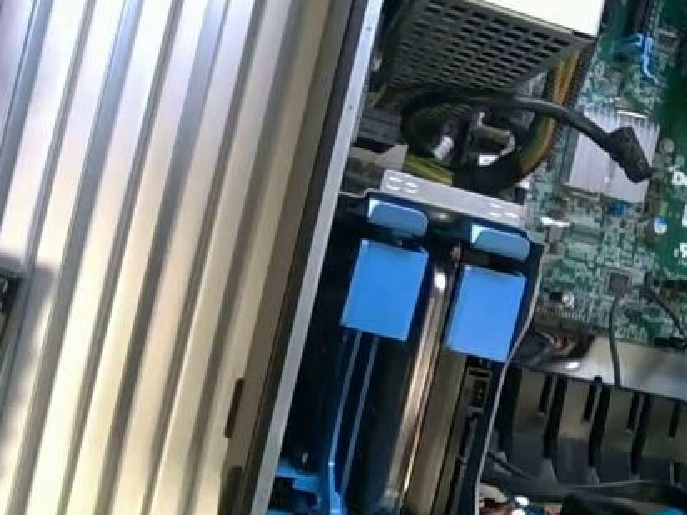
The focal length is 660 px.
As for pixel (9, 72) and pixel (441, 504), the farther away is pixel (9, 72).
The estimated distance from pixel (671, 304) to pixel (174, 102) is 287 millimeters.
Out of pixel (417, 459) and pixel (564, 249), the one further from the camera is pixel (564, 249).
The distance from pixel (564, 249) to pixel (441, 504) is 189 millimeters.
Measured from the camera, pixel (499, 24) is 196 millimeters away.
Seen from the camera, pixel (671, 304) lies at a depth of 355 millimeters.
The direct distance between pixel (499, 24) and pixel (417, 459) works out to 134 millimeters.
